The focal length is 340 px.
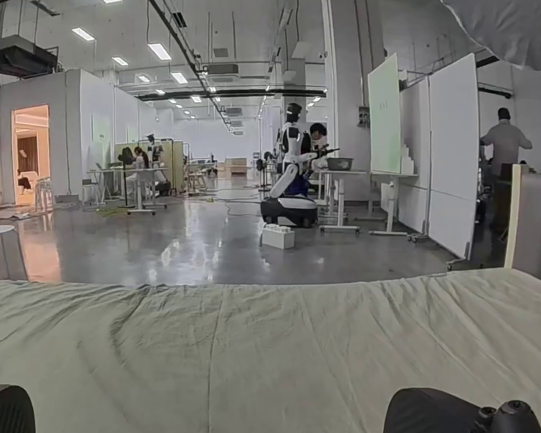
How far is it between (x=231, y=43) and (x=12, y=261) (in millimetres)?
7115

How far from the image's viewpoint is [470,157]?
2.567m

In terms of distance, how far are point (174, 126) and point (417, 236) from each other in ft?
18.156

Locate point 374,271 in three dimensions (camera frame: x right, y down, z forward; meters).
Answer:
(0.839, 0.427, 2.618)

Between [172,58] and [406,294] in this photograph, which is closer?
[406,294]

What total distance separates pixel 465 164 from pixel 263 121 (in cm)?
495.7

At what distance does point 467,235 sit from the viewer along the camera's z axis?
8.736 ft

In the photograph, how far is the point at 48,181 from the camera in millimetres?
5602

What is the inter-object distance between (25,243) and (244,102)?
5.175 meters

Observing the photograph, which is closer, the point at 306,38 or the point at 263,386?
the point at 263,386

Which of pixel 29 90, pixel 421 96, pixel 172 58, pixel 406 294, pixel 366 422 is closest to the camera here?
pixel 366 422

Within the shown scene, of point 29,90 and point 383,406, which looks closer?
point 383,406

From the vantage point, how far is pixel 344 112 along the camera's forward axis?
18.853ft

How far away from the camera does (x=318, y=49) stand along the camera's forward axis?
6744 mm

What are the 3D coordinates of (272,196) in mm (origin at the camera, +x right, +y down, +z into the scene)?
(30, -251, 4275)

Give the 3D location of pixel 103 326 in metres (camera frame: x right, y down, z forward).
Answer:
(-0.373, 0.253, 0.675)

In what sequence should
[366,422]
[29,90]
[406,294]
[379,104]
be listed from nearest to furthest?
1. [366,422]
2. [406,294]
3. [379,104]
4. [29,90]

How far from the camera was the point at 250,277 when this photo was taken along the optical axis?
2.506 m

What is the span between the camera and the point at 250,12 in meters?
6.620

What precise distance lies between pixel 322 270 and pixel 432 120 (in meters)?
2.045

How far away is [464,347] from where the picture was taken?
0.618 meters

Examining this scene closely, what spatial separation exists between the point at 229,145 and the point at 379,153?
3.715 meters

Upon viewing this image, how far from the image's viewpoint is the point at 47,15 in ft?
17.026
